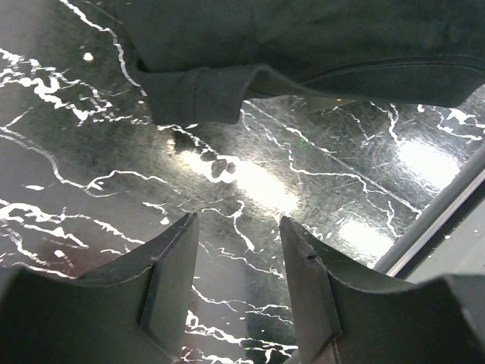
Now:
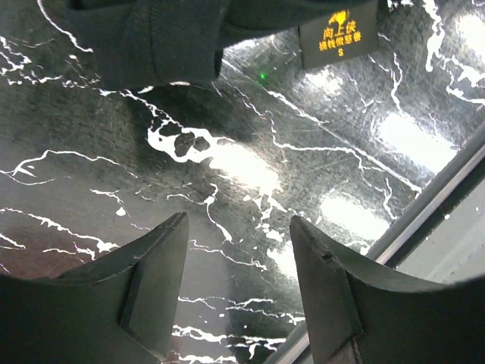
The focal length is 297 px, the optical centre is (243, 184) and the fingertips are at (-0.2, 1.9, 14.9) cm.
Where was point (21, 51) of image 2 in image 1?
[106, 99]
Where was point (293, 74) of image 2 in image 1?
[307, 115]
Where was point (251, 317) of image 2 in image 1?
[268, 321]
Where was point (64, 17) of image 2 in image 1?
[136, 76]
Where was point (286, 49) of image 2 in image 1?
[301, 96]
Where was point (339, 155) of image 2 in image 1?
[346, 180]
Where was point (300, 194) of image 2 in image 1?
[313, 212]
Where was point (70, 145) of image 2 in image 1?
[132, 166]
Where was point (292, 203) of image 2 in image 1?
[306, 219]
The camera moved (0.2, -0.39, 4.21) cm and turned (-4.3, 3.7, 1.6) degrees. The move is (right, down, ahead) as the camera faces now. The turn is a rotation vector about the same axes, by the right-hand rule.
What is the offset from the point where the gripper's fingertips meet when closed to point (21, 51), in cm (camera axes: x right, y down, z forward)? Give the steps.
In image 1: (106, 99)
Lens distortion: small
Without the rotation = (106, 99) rotated by (4.3, -3.7, -1.6) degrees = (75, 75)
Parallax in x = 75 - 21 = 54 px
Pixels from centre = 75 - 243 = -168 px
Depth = (focal length · move right - pixels from centre · move ahead) / parallax = (297 · 0.2 - (-168) · 4.21) / 54 = (59.4 - (-707.28)) / 54 = 766.68 / 54 = 14.2 cm
Right of the camera ≈ -10.8 cm
Down from the camera ≈ -6.4 cm
Offset = (right, down, depth) - fingertips = (-10.8, -6.4, 14.2) - (-0.2, 1.9, 14.9) = (-10.6, -8.3, -0.7) cm
Between the fingers? no
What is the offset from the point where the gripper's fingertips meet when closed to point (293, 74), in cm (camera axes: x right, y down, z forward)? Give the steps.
In image 1: (307, 115)
Lens distortion: small
Without the rotation = (307, 115) rotated by (4.3, -3.7, -1.6) degrees = (286, 90)
Parallax in y = 90 - 74 = 16 px
Pixels from centre = 90 - 184 = -94 px
Depth = (focal length · move down - pixels from centre · move ahead) / parallax = (297 · (-0.39) - (-94) · 4.21) / 16 = (-115.83 - (-395.74)) / 16 = 279.91 / 16 = 17.5 cm
Right of the camera = (x - centre x) · depth / focal length = (293 - 243) · 17.5 / 297 = 2.9 cm
Down from the camera = (y - centre y) · depth / focal length = (74 - 184) · 17.5 / 297 = -6.5 cm
Offset = (right, down, depth) - fingertips = (2.9, -6.5, 17.5) - (-0.2, 1.9, 14.9) = (3.1, -8.4, 2.6) cm
Between the fingers? no
